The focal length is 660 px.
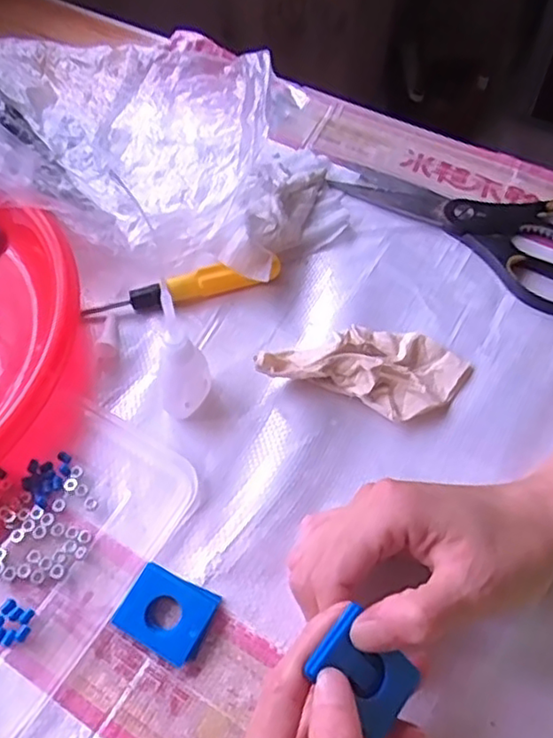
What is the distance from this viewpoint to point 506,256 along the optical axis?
45.4 cm

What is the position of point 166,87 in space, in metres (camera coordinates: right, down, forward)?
(-0.077, -0.197, 0.452)

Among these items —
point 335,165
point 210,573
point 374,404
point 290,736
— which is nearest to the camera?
point 290,736

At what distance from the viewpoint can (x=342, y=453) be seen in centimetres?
37.8

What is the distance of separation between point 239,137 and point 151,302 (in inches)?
4.94

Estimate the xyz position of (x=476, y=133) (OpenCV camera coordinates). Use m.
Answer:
(0.609, -0.719, 1.990)

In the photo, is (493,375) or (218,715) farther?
(493,375)

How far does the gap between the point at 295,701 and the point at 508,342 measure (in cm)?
26.0

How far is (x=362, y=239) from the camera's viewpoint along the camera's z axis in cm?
46.7

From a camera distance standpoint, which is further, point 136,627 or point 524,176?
point 524,176

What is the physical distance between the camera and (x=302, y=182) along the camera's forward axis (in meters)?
0.483

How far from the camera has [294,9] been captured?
1.219 metres

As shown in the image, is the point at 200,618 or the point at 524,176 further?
the point at 524,176

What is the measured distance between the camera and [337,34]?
130.3 centimetres

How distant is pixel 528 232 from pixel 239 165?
21.1 centimetres

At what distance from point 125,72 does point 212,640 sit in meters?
0.395

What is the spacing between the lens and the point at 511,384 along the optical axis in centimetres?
40.3

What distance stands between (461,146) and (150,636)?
0.431m

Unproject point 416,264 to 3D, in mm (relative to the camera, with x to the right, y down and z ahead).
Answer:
(98, -73, 457)

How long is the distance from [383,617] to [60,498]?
0.189 meters

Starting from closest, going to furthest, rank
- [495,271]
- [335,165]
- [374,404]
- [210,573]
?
[210,573]
[374,404]
[495,271]
[335,165]

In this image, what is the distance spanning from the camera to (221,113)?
0.442 meters

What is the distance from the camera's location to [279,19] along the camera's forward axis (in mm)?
1190
